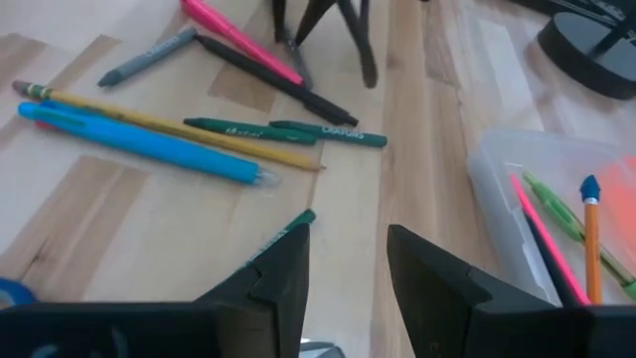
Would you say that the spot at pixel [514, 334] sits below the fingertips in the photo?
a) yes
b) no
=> a
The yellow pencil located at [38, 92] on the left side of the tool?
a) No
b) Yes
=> b
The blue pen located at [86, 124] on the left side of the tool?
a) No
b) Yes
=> b
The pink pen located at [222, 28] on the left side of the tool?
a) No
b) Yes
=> b
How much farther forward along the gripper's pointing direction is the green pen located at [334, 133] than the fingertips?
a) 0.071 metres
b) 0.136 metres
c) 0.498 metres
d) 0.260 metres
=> b
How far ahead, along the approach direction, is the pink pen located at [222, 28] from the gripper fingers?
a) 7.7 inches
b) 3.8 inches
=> a
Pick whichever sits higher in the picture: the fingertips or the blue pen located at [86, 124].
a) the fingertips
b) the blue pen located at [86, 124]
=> b
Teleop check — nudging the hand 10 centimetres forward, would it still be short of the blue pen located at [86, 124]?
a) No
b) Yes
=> a
